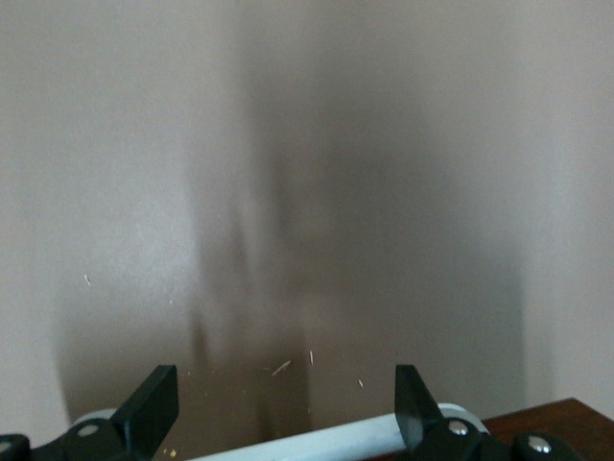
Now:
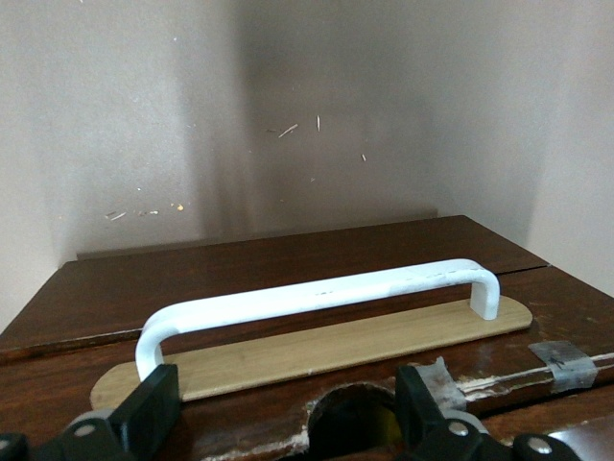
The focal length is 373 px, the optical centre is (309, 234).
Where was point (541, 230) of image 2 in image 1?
hidden
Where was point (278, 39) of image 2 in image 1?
[269, 290]
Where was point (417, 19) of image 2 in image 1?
[401, 256]
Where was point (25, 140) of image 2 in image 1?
[24, 405]
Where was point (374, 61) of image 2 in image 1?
[363, 297]
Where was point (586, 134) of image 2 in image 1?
[595, 335]
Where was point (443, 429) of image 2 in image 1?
on the gripper
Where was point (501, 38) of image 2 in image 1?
[486, 262]
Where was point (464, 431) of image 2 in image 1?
on the gripper
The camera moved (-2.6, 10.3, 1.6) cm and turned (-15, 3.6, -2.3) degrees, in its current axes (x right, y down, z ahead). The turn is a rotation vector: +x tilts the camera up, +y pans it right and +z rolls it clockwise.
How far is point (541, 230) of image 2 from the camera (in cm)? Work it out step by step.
Match in image 1: hidden, so can't triangulate
Depth ≈ 37.4 cm
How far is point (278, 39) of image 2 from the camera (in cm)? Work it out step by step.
Match in image 1: (269, 290)
Lens distortion: small
Without the rotation = (269, 290) rotated by (15, -3.6, 2.3) degrees = (245, 190)
Disparity in y = 190 - 39 = 151 px
Pixels from centre = 190 - 234 = -44 px
Depth = (focal length * move down - pixels from centre * move ahead) / disparity = (373 * 10.3 - (-44) * 1.6) / 151 = (3841.9 - (-70.4)) / 151 = 3912.3 / 151 = 25.9 cm
